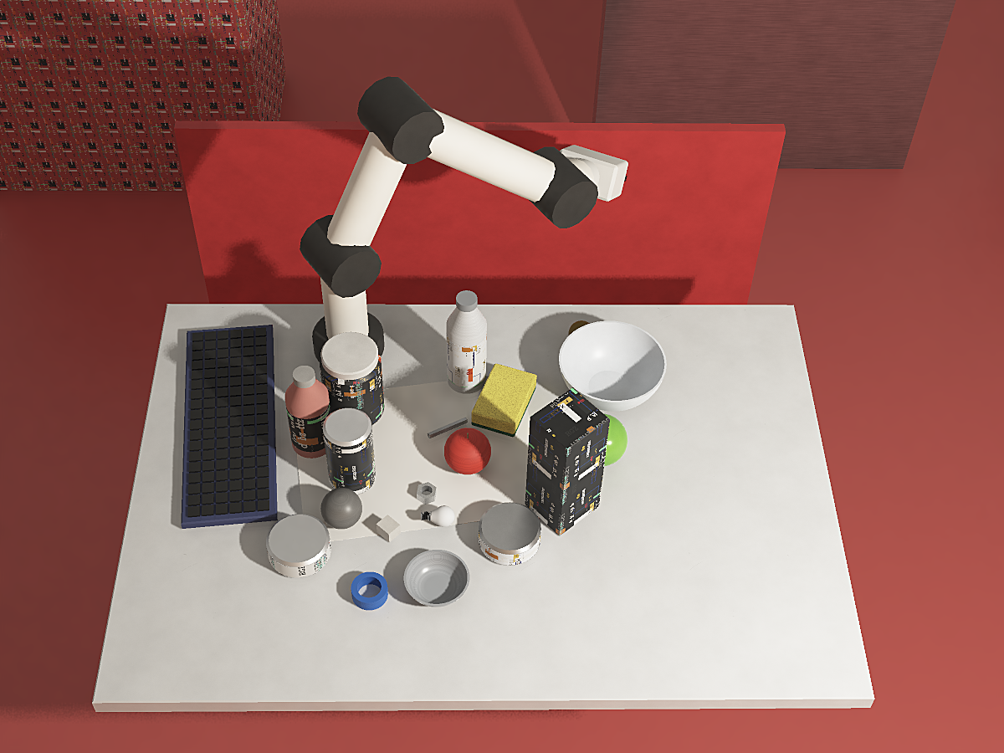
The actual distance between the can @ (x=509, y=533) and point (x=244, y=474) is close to 0.39 m.
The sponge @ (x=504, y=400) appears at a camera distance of 2.04 m.
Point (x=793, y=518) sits 1.96 m from the camera.
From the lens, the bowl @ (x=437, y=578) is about 1.88 m away.
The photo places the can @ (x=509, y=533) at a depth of 1.89 m.
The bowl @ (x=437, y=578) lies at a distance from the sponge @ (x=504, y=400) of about 0.30 m.
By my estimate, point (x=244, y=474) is 1.97 m from the camera.
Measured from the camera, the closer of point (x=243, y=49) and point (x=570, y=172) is point (x=570, y=172).
